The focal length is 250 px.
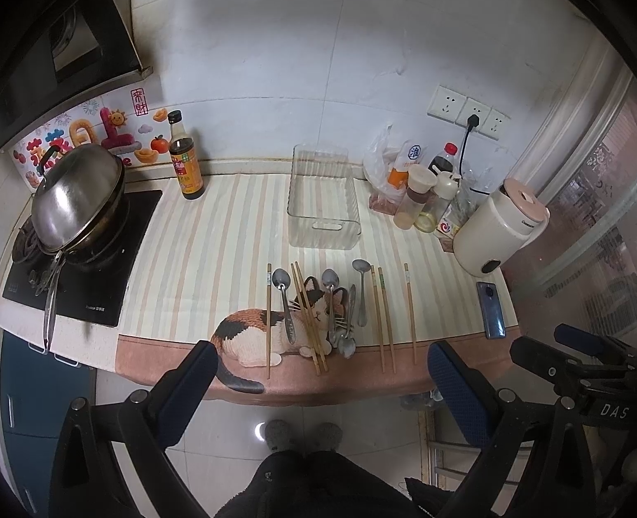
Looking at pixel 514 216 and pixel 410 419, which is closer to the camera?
pixel 514 216

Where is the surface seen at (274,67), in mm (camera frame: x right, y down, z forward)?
(-97, -417, 427)

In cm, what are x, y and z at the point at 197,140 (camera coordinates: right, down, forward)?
(-32.4, -32.1, 56.7)

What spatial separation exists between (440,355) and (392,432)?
126.4cm

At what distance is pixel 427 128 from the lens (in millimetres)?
566

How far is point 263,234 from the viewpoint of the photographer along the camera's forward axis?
568 mm

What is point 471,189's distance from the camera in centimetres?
64.4

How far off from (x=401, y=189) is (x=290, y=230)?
32.6 cm

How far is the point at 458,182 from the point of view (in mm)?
512

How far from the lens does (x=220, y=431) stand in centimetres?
91.2

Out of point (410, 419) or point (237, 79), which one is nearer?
point (237, 79)

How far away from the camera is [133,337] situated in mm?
390

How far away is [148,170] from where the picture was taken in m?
0.60

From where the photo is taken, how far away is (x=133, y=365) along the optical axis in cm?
36.1

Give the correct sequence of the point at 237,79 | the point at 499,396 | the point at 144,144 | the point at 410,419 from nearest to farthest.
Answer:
the point at 499,396, the point at 237,79, the point at 144,144, the point at 410,419

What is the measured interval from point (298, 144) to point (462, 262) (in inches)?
20.96

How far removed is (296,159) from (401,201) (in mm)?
302

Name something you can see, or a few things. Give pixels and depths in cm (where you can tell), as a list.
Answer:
- striped cat-print mat (221, 219): 57.5 cm
- steel-lidded wok (77, 198)
